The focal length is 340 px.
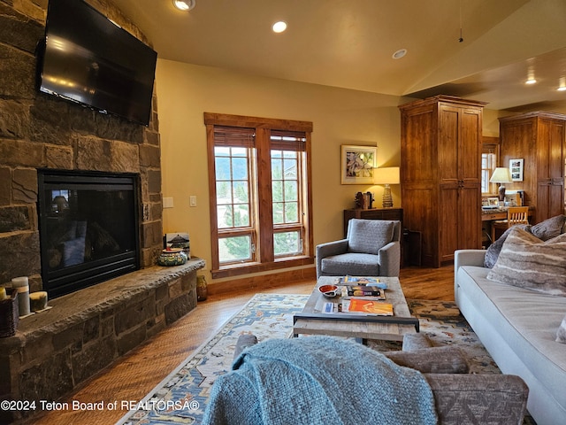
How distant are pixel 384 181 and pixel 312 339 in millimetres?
4406

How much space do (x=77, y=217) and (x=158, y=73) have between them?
6.13 ft

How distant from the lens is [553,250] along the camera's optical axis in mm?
2215

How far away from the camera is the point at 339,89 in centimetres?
480

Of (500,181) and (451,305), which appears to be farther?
(500,181)

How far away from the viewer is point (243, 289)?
4207 mm

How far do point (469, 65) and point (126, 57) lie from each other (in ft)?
13.3

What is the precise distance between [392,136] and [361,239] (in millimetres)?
2156

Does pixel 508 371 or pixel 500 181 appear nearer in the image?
pixel 508 371

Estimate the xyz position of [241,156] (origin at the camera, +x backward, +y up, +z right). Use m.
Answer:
(-4.27, 0.71, -0.52)

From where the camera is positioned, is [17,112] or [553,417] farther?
[17,112]

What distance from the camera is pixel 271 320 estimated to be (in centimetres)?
308

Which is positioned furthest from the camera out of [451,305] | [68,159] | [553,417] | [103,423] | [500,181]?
[500,181]

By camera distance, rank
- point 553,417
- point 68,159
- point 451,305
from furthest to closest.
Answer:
point 451,305 → point 68,159 → point 553,417

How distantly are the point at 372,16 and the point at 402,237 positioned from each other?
10.0 feet

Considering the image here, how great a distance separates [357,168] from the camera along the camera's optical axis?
497cm

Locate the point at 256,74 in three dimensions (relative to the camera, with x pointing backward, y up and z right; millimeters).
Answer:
(-4207, 1719, -326)

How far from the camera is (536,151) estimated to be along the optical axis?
6.06 metres

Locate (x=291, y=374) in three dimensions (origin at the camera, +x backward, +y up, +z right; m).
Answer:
(-0.75, -0.36, 0.02)

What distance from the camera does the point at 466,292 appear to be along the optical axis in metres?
2.72

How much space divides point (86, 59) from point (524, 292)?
3372 mm

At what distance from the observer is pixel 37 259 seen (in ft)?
7.20

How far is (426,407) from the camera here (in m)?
0.74
